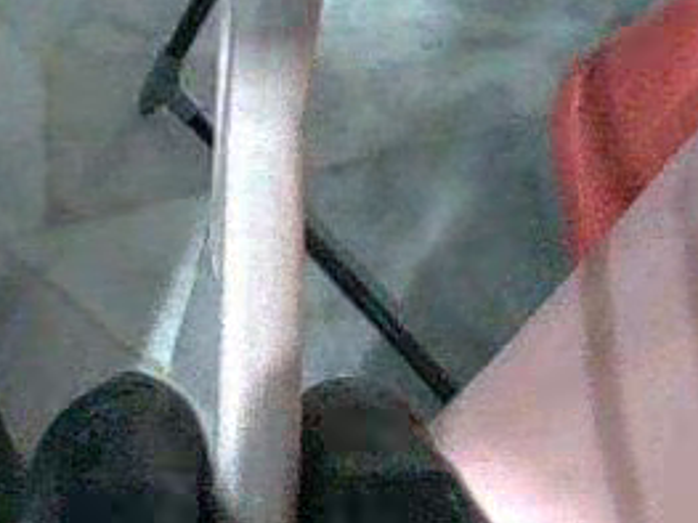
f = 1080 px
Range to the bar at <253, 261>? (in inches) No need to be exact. Roughly 3 in
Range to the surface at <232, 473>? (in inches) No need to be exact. Roughly 3 in
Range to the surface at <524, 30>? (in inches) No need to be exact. Roughly 36 in
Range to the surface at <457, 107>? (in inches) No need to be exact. Roughly 35 in
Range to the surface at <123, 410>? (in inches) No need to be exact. Roughly 3 in
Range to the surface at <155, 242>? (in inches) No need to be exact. Roughly 31 in
